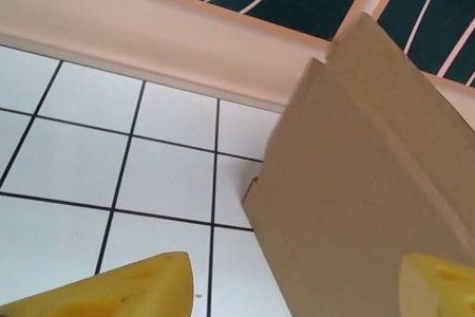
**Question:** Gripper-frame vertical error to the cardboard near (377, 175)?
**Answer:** 0.095 m down

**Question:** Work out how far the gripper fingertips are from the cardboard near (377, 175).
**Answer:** 0.212 m

